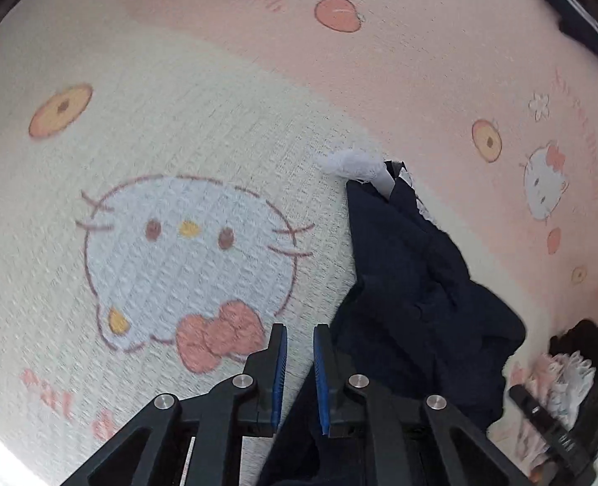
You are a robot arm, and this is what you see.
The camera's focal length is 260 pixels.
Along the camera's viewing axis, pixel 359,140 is 18.8 centimeters out.
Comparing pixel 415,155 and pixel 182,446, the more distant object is pixel 415,155.
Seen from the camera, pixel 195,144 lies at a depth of 13.2 centimeters.
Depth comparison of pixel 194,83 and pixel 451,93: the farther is pixel 451,93.
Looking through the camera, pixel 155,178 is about 11.7 centimeters away.
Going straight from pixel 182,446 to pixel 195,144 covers 14.4 centimeters.
